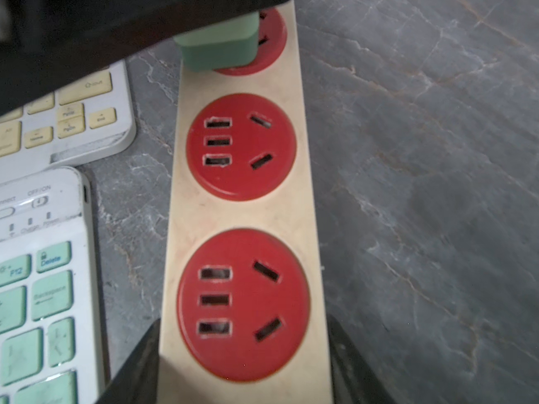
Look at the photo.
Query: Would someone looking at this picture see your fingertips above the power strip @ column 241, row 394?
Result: yes
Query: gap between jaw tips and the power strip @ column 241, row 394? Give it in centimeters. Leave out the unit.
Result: 2.5
